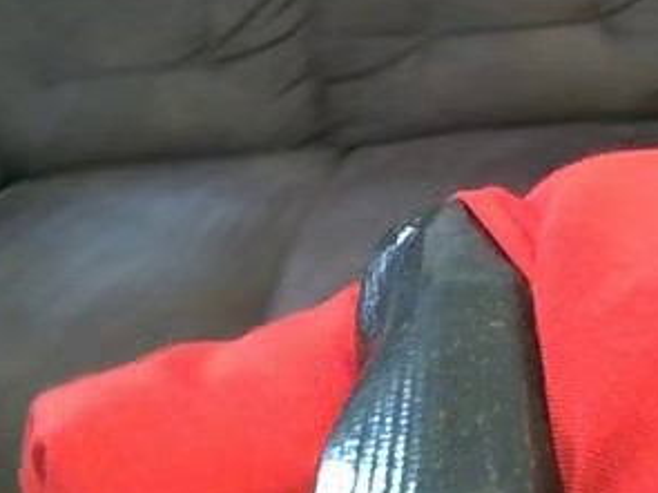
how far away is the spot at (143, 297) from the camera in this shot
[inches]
The camera is 35.6 inches from the spot at (143, 297).
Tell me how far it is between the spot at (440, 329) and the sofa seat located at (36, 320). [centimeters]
About 90.4 centimeters.
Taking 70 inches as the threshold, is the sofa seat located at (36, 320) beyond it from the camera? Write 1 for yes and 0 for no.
0
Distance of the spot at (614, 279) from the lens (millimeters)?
Maybe 64 millimeters.
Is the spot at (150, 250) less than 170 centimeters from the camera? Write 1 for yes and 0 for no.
1
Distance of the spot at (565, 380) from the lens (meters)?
That's 0.060 meters.
